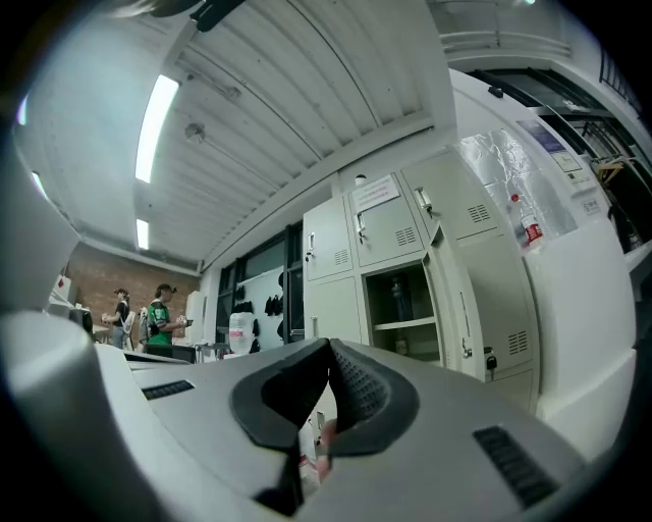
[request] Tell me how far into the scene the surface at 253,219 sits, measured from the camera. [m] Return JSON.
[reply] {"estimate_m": 2.40}
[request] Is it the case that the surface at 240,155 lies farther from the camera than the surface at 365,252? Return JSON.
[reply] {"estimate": true}
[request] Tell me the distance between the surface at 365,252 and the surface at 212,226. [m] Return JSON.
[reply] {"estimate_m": 3.15}
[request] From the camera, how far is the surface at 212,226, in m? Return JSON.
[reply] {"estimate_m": 2.57}
